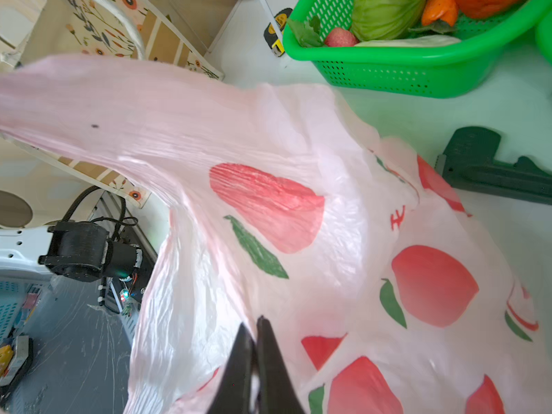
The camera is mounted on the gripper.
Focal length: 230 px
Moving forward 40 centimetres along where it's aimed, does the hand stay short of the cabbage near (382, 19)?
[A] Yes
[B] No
B

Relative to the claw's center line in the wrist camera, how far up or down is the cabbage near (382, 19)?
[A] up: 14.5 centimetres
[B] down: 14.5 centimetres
A

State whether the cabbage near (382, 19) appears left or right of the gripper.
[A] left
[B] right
B

